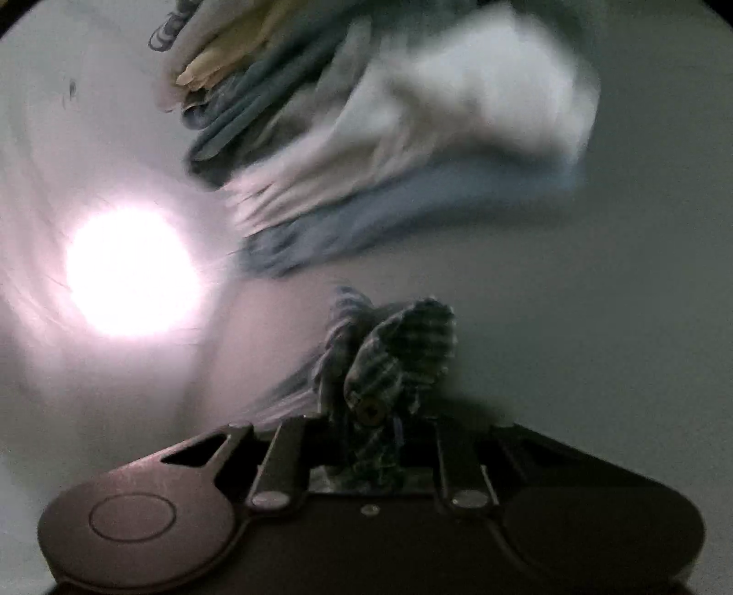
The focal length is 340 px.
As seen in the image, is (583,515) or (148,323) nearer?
(583,515)

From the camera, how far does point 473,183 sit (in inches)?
6.19

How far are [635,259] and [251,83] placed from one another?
0.253m

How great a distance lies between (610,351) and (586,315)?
0.020 meters

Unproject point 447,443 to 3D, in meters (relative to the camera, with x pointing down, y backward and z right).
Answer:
(0.032, -0.076, 0.021)

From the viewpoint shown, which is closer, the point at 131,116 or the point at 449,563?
the point at 449,563

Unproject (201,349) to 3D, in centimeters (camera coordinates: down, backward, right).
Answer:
(6.1, -49.9, -26.0)

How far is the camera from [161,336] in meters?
0.469

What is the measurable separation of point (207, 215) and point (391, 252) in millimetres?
393

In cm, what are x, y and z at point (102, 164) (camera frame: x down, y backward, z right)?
(-22.7, -36.4, -39.8)

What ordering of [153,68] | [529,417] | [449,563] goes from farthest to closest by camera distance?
[153,68], [529,417], [449,563]

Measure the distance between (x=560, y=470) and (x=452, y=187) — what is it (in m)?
0.146

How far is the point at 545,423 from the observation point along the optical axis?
11.8cm

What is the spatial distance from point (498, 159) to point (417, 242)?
0.262ft

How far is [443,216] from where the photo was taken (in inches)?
7.21

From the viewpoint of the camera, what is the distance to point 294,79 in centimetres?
17.7

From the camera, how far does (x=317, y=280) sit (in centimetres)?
28.8

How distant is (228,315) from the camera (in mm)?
447

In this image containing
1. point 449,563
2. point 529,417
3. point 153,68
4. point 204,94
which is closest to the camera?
point 449,563

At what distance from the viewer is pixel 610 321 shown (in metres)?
0.112

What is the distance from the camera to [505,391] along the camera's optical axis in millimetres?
137

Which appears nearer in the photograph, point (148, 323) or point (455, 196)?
point (455, 196)

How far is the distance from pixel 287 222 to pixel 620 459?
0.896 feet
